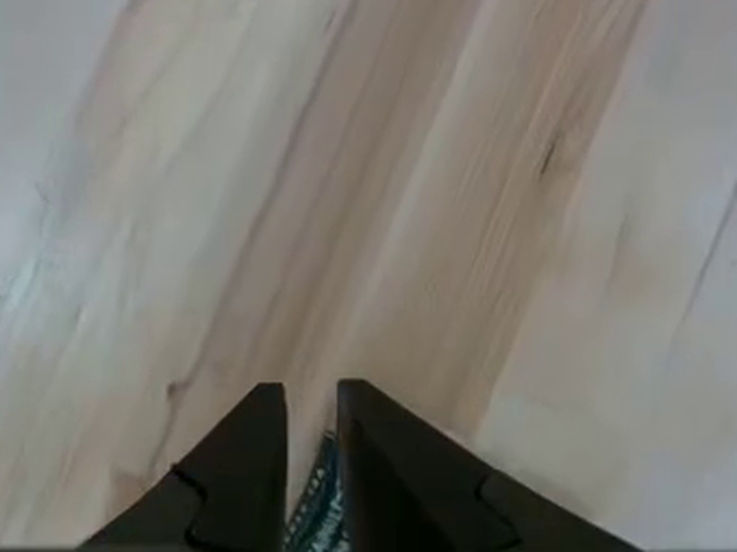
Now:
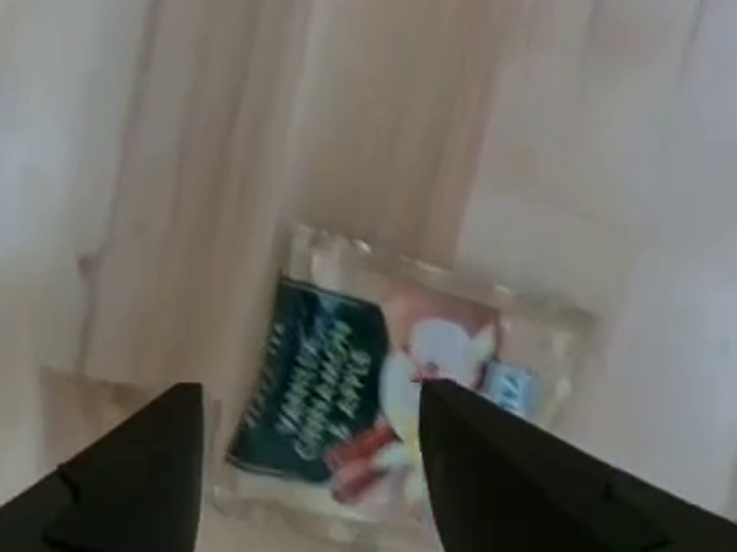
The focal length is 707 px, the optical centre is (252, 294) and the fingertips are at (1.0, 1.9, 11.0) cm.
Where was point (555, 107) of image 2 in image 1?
[575, 329]
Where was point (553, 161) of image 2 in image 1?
[568, 372]
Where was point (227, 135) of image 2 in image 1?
[305, 306]
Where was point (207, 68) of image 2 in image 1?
[300, 252]
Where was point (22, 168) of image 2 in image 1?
[138, 309]
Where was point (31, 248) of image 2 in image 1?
[132, 374]
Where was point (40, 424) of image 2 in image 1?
[102, 514]
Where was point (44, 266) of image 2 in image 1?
[138, 389]
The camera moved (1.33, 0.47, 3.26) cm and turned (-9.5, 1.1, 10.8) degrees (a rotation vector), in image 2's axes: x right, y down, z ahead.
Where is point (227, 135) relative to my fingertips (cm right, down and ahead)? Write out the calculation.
Match in image 1: (305, 306)
Lens distortion: small
Without the rotation = (305, 306) rotated by (9.5, -1.1, -10.8) degrees = (282, 180)
Parallax in x = 282 - 227 = 55 px
Pixels from centre = 282 - 252 = 30 px
Depth = (focal length · move right - pixels from centre · move ahead) / parallax = (707 · 1.33 - 30 · 3.26) / 55 = (940.31 - 97.8) / 55 = 842.51 / 55 = 15.3 cm
Right of the camera = (x - centre x) · depth / focal length = (227 - 252) · 15.3 / 707 = -0.5 cm
Down from the camera = (y - centre y) · depth / focal length = (135 - 294) · 15.3 / 707 = -3.4 cm
From the fingertips = (right, down, depth) - fingertips = (-0.5, -3.4, 15.3) - (1.0, 1.9, 11.0) = (-1.5, -5.3, 4.3) cm
If I closed now, would that point be between the fingertips? no
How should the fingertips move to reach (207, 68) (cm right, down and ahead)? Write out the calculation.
Match in image 1: (300, 252)
Lens distortion: small
Without the rotation = (300, 252) rotated by (9.5, -1.1, -10.8) degrees = (267, 126)
Parallax in x = 267 - 207 = 60 px
Pixels from centre = 267 - 252 = 15 px
Depth = (focal length · move right - pixels from centre · move ahead) / parallax = (707 · 1.33 - 15 · 3.26) / 60 = (940.31 - 48.9) / 60 = 891.41 / 60 = 14.9 cm
Right of the camera = (x - centre x) · depth / focal length = (207 - 252) · 14.9 / 707 = -0.9 cm
Down from the camera = (y - centre y) · depth / focal length = (68 - 294) · 14.9 / 707 = -4.8 cm
From the fingertips = (right, down, depth) - fingertips = (-0.9, -4.8, 14.9) - (1.0, 1.9, 11.0) = (-1.9, -6.7, 3.9) cm
If I closed now, would that point be between the fingertips? no
